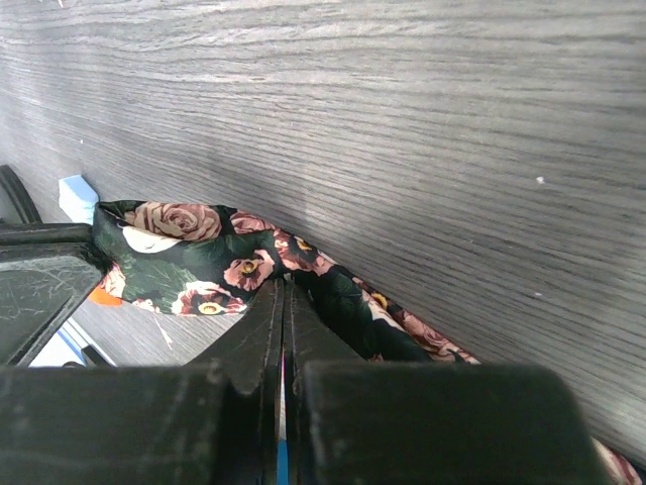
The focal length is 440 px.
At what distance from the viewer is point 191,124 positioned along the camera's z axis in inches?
6.36

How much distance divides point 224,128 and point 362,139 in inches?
2.29

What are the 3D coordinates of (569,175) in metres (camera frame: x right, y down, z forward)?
(0.046, -0.013, 0.085)

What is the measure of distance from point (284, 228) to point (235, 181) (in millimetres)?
26

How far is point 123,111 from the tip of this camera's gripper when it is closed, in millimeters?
118

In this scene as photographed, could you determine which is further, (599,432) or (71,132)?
(71,132)

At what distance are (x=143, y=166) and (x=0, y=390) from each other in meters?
0.186

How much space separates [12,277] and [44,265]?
0.47 inches

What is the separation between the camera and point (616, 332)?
0.298 feet

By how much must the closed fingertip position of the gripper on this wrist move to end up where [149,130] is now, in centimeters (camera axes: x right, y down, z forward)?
(-6.1, -6.6, 3.5)

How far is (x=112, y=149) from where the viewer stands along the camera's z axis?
0.216 m

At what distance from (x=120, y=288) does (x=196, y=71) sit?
78 millimetres

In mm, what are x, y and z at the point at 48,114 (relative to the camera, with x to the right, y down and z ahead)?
(-172, -80, 260)

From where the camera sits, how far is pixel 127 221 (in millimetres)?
132

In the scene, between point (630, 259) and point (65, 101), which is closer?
point (630, 259)

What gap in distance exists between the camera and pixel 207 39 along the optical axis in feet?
0.451

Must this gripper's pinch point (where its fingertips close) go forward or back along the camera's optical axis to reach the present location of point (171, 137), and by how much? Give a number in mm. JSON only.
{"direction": "forward", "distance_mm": 26}

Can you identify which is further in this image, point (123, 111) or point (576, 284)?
point (123, 111)

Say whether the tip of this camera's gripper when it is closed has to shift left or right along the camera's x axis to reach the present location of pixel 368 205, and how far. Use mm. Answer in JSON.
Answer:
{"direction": "right", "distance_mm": 26}

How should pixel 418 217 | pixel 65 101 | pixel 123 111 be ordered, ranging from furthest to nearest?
pixel 65 101 → pixel 123 111 → pixel 418 217

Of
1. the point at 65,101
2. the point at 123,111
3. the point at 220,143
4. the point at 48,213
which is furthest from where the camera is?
the point at 48,213

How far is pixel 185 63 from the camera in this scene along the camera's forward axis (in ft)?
0.490

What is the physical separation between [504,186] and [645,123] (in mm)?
25

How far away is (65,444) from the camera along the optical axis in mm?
29

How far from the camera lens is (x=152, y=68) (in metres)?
0.164

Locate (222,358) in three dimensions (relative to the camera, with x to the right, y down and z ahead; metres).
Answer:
(-0.019, 0.022, 0.082)

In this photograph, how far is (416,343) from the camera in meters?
0.120
